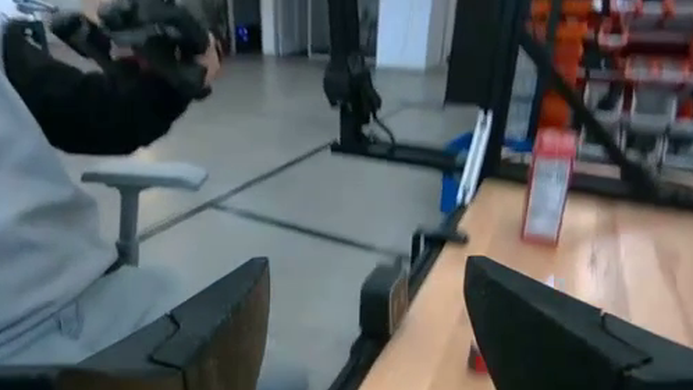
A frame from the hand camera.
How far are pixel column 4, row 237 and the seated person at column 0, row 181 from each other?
Best guess: 0.067 m.
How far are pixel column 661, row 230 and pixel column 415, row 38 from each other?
Best guess: 5.176 m.
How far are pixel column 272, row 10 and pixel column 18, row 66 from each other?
Best guess: 6.045 m.
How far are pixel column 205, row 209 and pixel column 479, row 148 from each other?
Best guess: 2.112 m.
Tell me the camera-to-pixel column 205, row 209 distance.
That's 2.538 m.
